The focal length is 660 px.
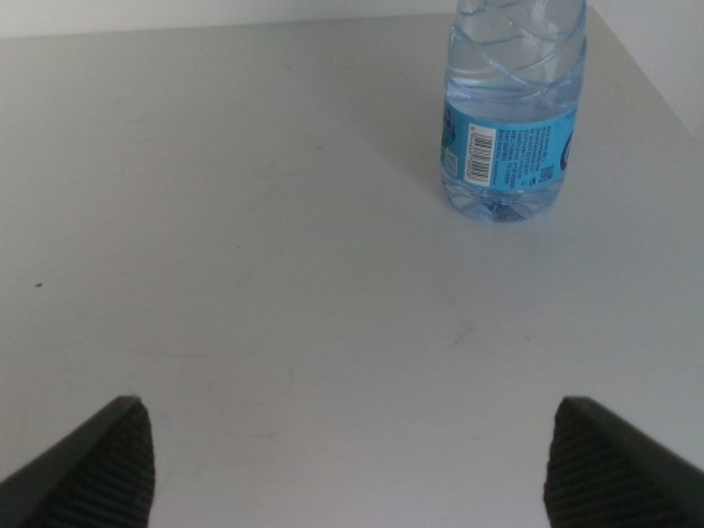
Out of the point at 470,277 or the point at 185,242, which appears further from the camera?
the point at 185,242

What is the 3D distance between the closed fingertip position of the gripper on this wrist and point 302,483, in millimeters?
132

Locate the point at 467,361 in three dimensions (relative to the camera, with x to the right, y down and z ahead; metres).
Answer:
(0.049, 0.041, 0.285)

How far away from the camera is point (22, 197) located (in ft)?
1.282

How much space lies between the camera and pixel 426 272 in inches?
13.06

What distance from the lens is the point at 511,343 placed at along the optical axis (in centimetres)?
29.3

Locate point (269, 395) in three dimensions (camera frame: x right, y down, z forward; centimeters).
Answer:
(-3.4, 5.5, 27.4)

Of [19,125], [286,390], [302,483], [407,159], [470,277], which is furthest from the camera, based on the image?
[19,125]

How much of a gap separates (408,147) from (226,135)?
0.122 metres

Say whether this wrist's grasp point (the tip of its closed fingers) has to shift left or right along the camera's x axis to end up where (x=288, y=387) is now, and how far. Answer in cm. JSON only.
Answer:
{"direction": "left", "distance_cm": 2.6}

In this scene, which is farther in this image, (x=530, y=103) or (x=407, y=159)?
(x=407, y=159)

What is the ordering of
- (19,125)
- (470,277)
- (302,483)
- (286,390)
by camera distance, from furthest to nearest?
(19,125) > (470,277) > (286,390) > (302,483)

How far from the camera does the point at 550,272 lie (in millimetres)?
329

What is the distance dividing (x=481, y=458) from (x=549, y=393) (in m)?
0.043

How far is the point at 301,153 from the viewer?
42.2cm

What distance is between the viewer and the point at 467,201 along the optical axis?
1.168 ft

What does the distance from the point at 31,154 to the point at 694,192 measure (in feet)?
1.324

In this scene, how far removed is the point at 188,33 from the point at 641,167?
395 mm

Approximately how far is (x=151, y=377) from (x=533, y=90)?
0.213m

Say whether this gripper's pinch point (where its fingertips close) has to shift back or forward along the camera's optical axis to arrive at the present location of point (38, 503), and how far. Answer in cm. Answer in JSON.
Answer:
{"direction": "back", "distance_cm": 4.1}

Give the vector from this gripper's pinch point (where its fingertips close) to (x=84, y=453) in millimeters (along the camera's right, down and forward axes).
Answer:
(-36, -6, -29)

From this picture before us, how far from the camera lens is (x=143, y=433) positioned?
11.1 cm

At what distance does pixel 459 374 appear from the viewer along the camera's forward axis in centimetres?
28.0

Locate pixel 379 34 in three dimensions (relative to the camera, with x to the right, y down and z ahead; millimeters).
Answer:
(23, -195, 568)

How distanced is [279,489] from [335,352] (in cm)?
6.9

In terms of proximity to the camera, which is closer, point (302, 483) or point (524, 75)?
point (302, 483)

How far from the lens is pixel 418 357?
28.8 centimetres
